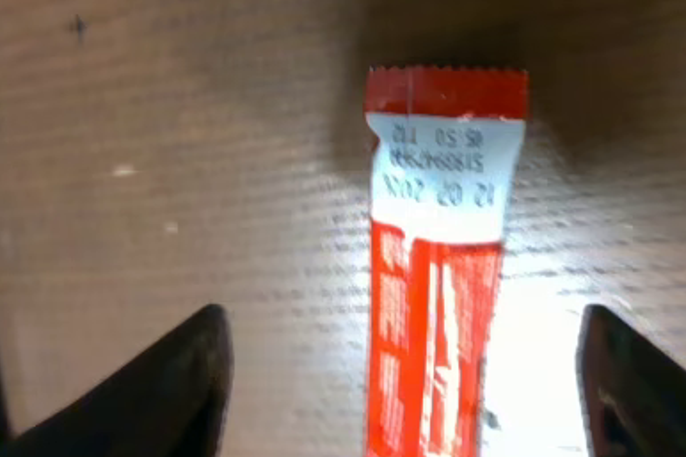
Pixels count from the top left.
fingertips to the red stick packet at <446, 114>, forward component along the tool axis only?
=> about 3.1 centimeters
aim check on the red stick packet at <446, 114>, tolerance 2 centimeters
Answer yes or no.
=> no
